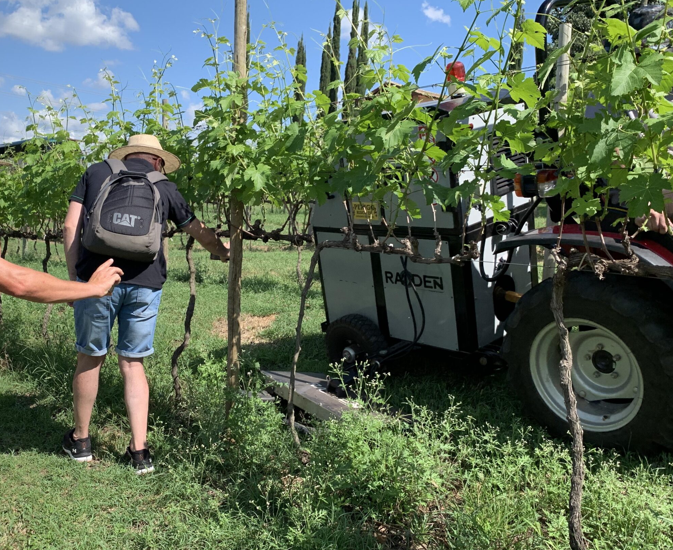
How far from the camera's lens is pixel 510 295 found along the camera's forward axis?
4055mm

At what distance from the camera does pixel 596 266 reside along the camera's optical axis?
2342 mm

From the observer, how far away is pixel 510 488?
2.84m

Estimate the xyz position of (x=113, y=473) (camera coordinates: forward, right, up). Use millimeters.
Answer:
(3518, -1272, -1133)

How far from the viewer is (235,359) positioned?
382cm

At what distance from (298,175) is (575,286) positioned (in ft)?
5.44

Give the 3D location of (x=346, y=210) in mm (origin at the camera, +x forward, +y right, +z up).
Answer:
(4013, 60, 405)

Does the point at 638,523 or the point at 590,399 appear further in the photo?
the point at 590,399

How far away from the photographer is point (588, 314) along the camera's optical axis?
10.7ft

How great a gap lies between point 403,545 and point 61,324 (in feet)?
16.6

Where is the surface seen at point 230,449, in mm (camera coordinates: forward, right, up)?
(3569, -610, -1000)

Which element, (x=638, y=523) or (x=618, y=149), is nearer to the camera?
(x=618, y=149)

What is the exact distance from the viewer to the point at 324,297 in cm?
492

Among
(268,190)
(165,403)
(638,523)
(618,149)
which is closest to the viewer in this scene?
(618,149)

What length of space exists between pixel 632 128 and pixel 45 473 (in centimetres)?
346

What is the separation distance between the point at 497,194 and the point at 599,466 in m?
1.63

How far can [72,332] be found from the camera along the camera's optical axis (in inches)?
241

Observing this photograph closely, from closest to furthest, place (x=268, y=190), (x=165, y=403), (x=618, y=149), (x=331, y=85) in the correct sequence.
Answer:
(x=618, y=149)
(x=331, y=85)
(x=268, y=190)
(x=165, y=403)

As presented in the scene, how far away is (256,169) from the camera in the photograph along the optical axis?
3.48 m

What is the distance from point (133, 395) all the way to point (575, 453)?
241 centimetres

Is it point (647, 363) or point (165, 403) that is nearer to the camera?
point (647, 363)

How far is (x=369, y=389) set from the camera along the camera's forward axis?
4284 millimetres

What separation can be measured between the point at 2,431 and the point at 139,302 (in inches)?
61.2
